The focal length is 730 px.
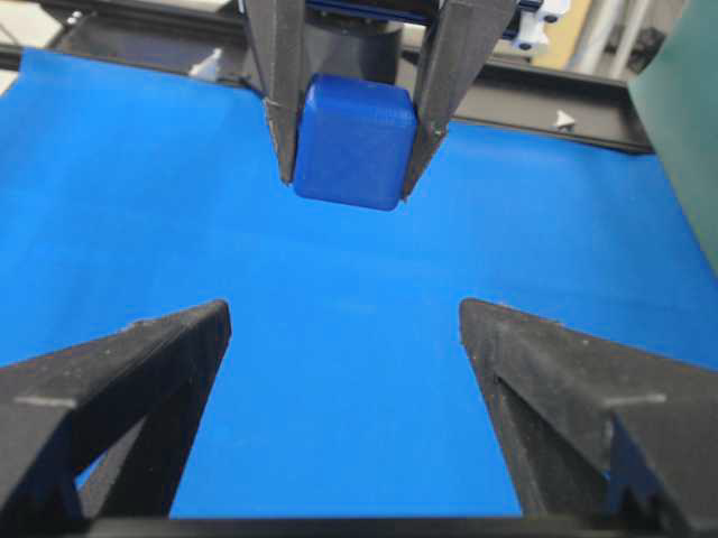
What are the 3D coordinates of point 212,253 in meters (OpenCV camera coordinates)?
(-0.110, -0.019, 0.567)

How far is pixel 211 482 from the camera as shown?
421 mm

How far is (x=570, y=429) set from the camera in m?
0.099

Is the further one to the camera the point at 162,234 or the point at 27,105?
the point at 27,105

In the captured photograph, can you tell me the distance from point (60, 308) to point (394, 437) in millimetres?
241

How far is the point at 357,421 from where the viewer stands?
1.554ft

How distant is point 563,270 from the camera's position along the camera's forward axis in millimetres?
626

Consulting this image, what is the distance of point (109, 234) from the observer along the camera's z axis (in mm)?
560

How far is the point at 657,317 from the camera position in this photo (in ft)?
1.973

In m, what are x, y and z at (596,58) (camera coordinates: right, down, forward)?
(0.773, -0.700, 2.321)

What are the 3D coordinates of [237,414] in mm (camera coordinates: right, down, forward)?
(-74, 86, 460)

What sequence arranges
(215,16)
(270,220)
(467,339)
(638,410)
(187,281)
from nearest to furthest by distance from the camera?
(638,410) → (467,339) → (187,281) → (270,220) → (215,16)

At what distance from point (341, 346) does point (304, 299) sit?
0.052m

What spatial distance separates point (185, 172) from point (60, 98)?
0.519ft

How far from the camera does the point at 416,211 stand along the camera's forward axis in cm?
65.6

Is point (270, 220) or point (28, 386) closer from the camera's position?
point (28, 386)

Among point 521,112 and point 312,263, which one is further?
point 521,112

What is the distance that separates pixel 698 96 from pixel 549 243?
0.265m

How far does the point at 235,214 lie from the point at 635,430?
1.800ft

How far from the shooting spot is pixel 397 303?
0.565 m

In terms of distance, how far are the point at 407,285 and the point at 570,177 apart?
0.254 m

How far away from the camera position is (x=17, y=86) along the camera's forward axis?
2.251 feet

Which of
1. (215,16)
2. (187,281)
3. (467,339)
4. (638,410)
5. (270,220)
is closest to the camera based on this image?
(638,410)
